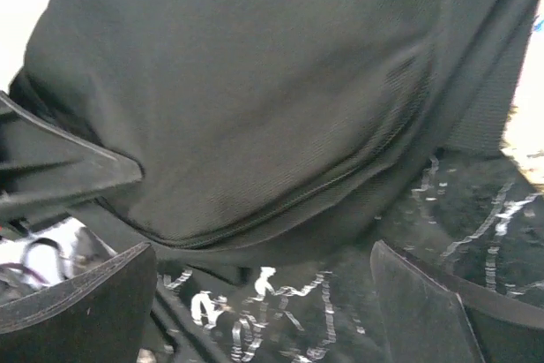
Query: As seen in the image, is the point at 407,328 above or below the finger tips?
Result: below
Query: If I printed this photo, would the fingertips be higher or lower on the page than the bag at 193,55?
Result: lower
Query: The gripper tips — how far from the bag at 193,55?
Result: 12.9 cm
